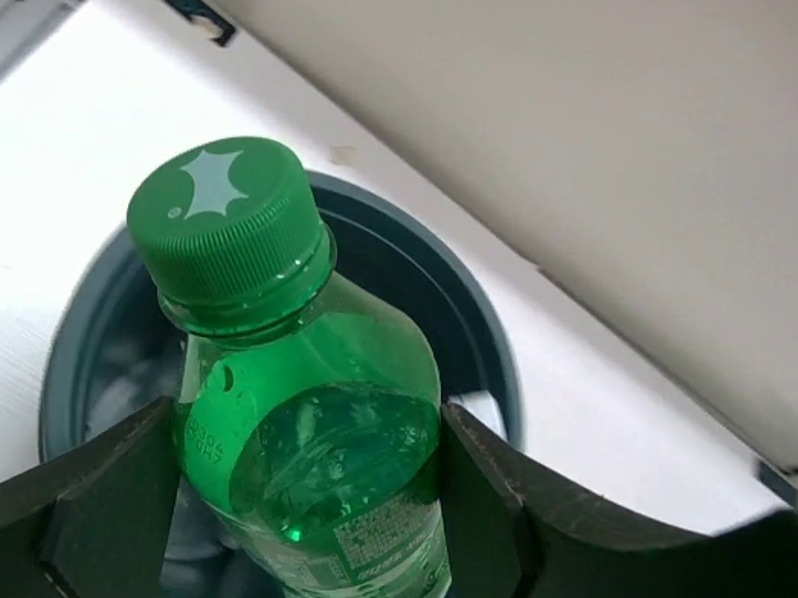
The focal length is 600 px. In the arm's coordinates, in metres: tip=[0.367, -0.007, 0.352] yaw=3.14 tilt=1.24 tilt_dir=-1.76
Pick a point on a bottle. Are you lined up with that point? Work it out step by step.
Bottle: pixel (305, 432)
Going straight down, the gripper lands at: (308, 414)
Error right in the picture ≈ -0.016 m
Error up in the picture ≈ -0.010 m
Picture right, in the arm's axes = (cos(yaw), sin(yaw)) = (cos(3.14), sin(3.14)) = (-1.000, 0.002)
Picture up, in the arm's axes = (-sin(yaw), cos(yaw)) = (-0.002, -1.000)
Move = error right × picture right + error up × picture up = -0.016 × (-1.000, 0.002) + (-0.010) × (-0.002, -1.000) = (0.016, 0.010) m
New position = tip + move = (0.367, -0.007) + (0.016, 0.010) = (0.383, 0.003) m
Distance to move = √(0.016² + 0.010²) = 0.019 m
Lined up (within 0.02 m)? 0.019 < 0.02, so yes
